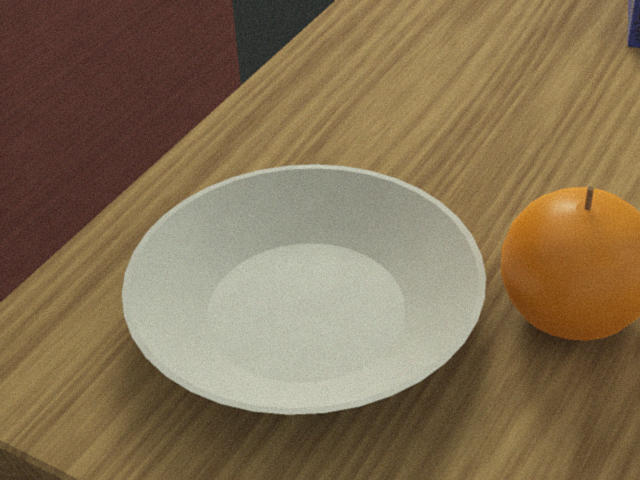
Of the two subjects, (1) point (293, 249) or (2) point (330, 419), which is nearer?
(2) point (330, 419)

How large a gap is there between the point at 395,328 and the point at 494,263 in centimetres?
6.5

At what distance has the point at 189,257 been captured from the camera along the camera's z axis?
0.503m

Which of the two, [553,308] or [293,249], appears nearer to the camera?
[553,308]

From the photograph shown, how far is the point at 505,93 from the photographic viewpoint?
615 millimetres

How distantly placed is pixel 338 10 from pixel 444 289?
0.887ft

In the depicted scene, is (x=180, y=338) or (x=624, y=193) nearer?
(x=180, y=338)

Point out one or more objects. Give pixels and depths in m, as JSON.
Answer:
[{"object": "plate", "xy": [303, 289], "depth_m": 0.497}]

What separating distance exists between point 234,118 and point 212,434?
0.716 ft

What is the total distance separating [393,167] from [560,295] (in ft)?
0.504

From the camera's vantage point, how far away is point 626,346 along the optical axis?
469 mm

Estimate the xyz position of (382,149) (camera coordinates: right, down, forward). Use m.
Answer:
(0.032, -0.047, 0.580)

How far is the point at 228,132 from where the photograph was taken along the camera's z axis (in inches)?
23.52

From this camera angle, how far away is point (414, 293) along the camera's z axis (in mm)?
489

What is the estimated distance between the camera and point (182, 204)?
0.514 m

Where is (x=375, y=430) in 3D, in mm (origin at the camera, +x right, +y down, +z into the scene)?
(22, 75, 441)

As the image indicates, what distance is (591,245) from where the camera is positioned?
0.435 metres

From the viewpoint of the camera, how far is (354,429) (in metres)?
0.442
